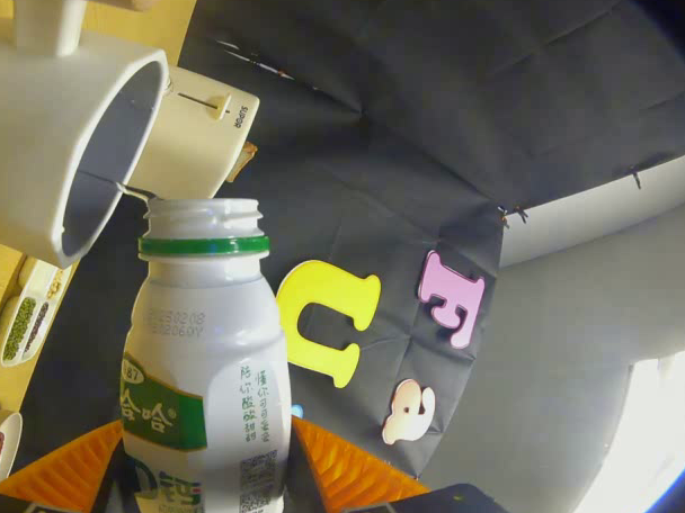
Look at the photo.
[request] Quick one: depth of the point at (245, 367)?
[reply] around 9.4 centimetres
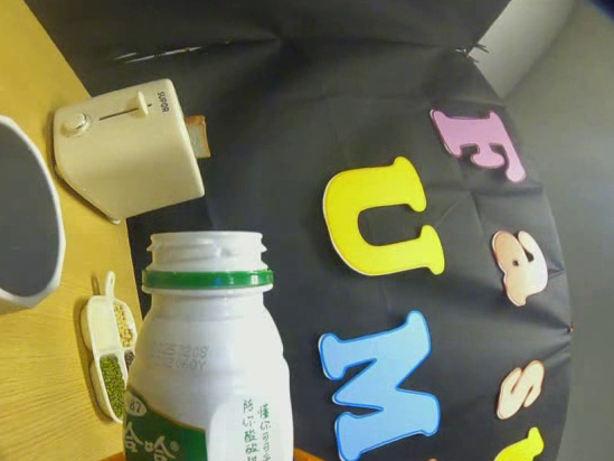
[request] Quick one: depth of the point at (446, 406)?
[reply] around 83.7 centimetres
